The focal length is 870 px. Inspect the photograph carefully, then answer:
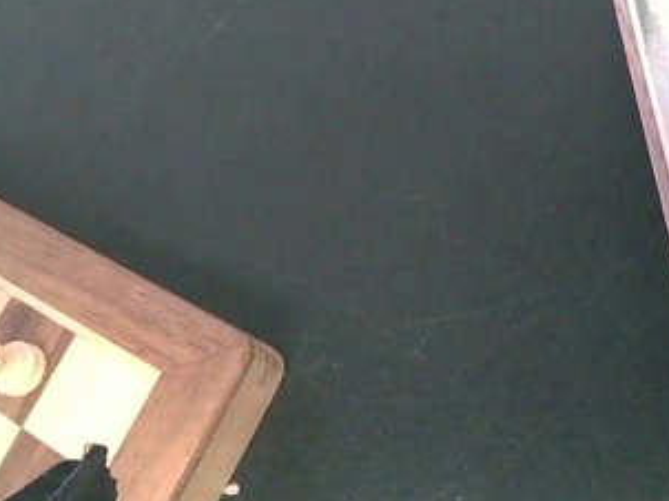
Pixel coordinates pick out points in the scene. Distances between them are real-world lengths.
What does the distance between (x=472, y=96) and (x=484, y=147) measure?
0.061 ft

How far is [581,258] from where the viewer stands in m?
0.242

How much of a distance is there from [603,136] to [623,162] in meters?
0.011

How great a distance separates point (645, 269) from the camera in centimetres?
23.4

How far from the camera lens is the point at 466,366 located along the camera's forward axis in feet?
0.797

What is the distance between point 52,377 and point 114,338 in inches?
0.88

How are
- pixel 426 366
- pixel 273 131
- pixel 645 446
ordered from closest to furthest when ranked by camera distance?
pixel 645 446 → pixel 426 366 → pixel 273 131

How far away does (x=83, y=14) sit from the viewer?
0.343 metres

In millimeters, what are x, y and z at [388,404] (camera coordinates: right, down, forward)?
(16, 43, 247)

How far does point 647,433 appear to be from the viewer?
0.221m

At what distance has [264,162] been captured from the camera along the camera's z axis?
0.289 metres

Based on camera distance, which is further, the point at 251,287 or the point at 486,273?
the point at 251,287

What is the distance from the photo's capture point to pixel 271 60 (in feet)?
0.992

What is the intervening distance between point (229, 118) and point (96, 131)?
0.054m

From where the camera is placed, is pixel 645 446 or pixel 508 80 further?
pixel 508 80

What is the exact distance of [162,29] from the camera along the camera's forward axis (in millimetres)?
326

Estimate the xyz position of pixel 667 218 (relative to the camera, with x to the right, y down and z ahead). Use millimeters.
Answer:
(87, -8, 223)

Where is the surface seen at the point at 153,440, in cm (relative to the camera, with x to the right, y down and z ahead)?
(-4.9, 5.1, 24.2)

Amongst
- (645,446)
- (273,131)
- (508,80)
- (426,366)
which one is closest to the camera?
(645,446)

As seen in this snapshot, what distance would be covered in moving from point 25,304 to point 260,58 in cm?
11.4

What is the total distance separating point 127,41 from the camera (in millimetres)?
330

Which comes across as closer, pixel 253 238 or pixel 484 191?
pixel 484 191
